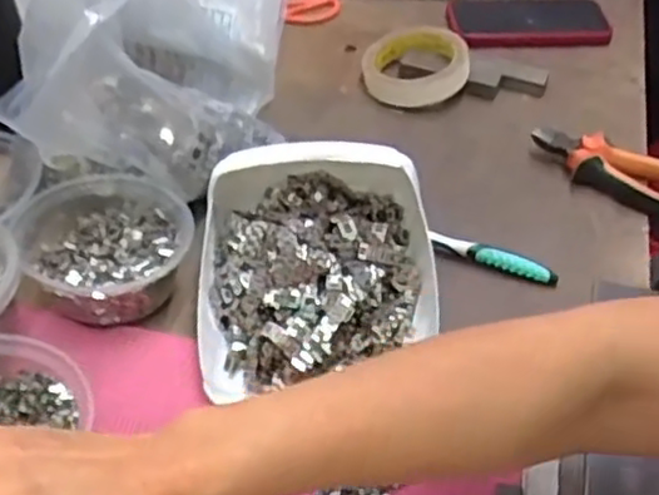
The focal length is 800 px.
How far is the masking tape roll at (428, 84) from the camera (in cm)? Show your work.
Edge pixels: (361, 67), (470, 67)
True span ~ 10.4 cm
Span in the image = 470 - 361 = 109 px
Distance = focal length * true span / span in the image = 800 * 10.4 / 109 = 76.3 cm
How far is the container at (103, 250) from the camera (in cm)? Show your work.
Edge pixels: (11, 227), (195, 227)
True span ~ 12.5 cm
Span in the image = 195 - 11 = 184 px
Distance = focal length * true span / span in the image = 800 * 12.5 / 184 = 54.3 cm
